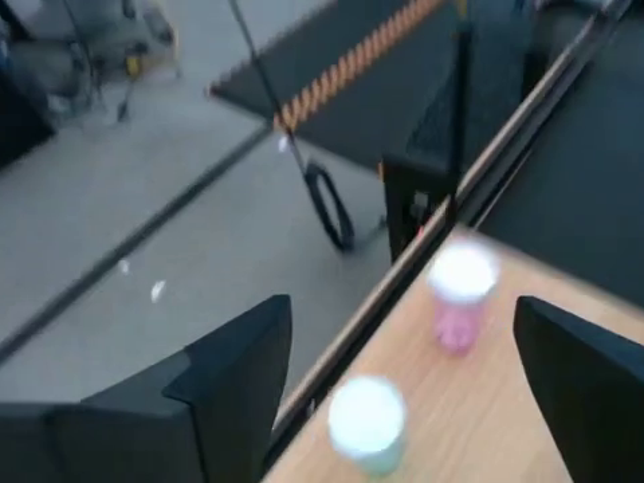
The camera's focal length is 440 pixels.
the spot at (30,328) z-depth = 1.39 meters
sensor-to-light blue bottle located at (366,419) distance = 0.14 meters
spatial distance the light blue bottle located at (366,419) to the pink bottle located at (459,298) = 0.06 meters
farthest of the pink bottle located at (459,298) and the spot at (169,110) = The spot at (169,110)
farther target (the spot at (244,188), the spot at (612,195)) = The spot at (244,188)
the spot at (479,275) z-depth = 0.17 meters
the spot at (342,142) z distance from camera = 1.60 meters
